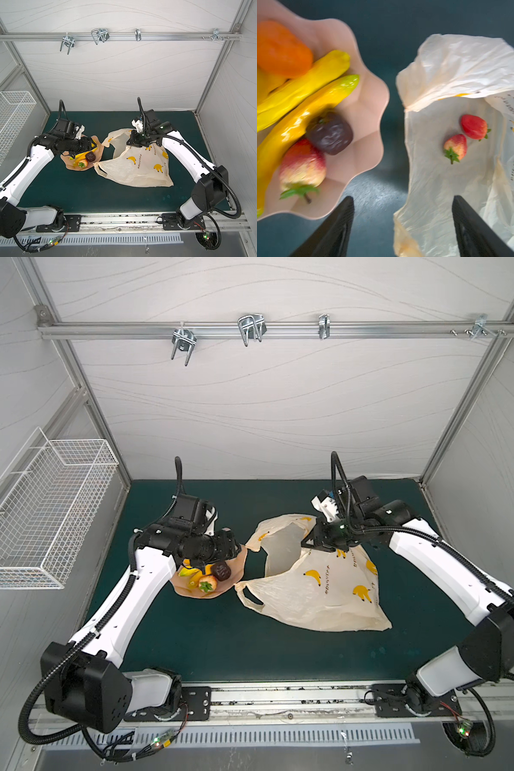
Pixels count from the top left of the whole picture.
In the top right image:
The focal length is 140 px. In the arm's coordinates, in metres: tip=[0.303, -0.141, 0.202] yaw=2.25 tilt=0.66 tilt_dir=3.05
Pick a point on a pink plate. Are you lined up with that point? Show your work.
Pink plate: at (370, 107)
Going straight down, the gripper lands at: (360, 160)
Gap right in the picture ≈ 0.018 m
Gap up in the picture ≈ 0.077 m
Picture right, in the arm's axes = (cos(yaw), sin(yaw)) = (cos(2.25), sin(2.25)) = (-0.628, 0.778)
Picture up, in the arm's axes = (-sin(yaw), cos(yaw)) = (-0.778, -0.628)
Move = gap right * picture right + gap up * picture up = 0.018 * (-0.628, 0.778) + 0.077 * (-0.778, -0.628) = (-0.071, -0.034) m
New position = tip + move = (0.303, -0.141) + (-0.071, -0.034) = (0.232, -0.175) m
Length of the move = sqrt((-0.071)^2 + (-0.034)^2) = 0.079 m
Lined up (within 0.02 m)? 0.079 >= 0.02, so no
